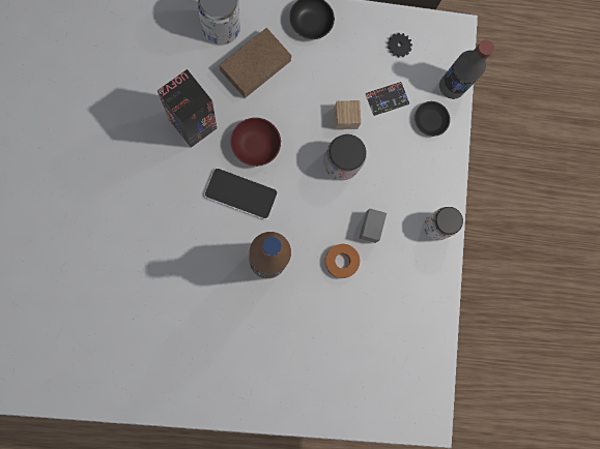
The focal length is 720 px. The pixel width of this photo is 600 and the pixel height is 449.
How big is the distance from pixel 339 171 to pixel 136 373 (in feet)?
1.871

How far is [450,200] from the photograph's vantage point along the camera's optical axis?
1530 millimetres

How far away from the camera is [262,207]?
1491 mm

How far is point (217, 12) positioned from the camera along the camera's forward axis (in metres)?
1.401

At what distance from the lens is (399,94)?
1551 mm

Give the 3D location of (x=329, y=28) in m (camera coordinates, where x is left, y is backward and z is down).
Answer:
(-0.063, -1.542, -0.425)

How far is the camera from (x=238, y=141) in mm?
1504

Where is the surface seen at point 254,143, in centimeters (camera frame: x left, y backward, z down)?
(9.6, -151.2, -17.2)

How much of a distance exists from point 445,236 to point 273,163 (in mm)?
389

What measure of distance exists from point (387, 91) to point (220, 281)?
1.786 feet

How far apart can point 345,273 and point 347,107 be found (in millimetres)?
347

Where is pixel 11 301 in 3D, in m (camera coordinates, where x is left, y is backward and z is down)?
(0.567, -1.441, 0.152)

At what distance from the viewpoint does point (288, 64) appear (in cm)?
154.3

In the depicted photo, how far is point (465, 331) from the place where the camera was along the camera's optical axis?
211.3 cm

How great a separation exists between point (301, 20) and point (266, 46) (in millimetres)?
110

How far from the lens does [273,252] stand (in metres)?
1.187

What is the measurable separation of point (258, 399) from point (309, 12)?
829mm

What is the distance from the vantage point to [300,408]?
145.2cm
